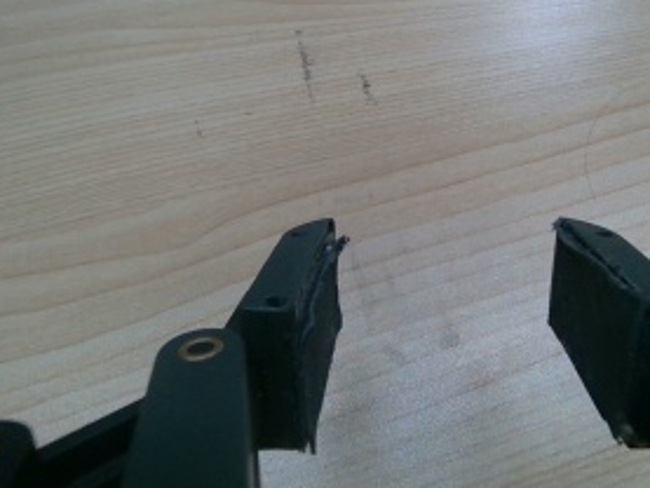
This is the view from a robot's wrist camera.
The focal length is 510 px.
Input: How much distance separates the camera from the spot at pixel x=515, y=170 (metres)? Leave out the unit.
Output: 0.167
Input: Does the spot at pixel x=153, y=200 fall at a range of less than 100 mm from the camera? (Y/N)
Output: N
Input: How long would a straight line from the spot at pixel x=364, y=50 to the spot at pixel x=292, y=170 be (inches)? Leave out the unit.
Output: 2.5
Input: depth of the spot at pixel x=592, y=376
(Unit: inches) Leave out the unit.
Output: 3.2
